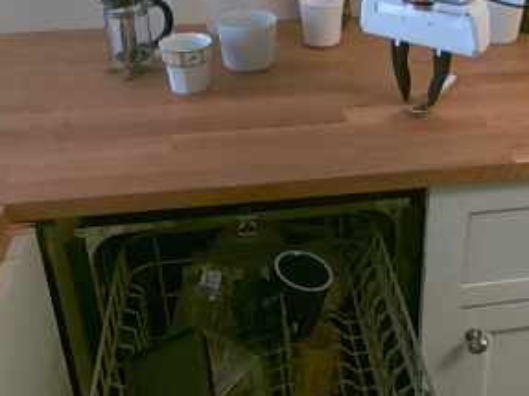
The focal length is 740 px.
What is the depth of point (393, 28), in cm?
108.6
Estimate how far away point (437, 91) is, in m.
1.089
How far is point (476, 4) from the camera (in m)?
1.005
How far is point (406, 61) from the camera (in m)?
1.119
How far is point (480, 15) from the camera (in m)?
1.003
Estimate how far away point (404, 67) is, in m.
1.119
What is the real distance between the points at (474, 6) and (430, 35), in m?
0.082
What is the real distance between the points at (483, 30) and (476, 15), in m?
0.029
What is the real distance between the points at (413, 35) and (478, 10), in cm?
10.9
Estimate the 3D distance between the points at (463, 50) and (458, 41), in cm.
1.5
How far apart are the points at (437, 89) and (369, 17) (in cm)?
14.8
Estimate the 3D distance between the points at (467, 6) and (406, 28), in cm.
11.1
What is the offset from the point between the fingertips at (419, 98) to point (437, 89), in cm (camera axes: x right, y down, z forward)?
2.3, -1.3, -4.1
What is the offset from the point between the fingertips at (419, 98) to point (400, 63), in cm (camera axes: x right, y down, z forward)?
-3.0, -5.2, -1.7
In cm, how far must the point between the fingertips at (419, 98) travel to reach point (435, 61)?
8.0
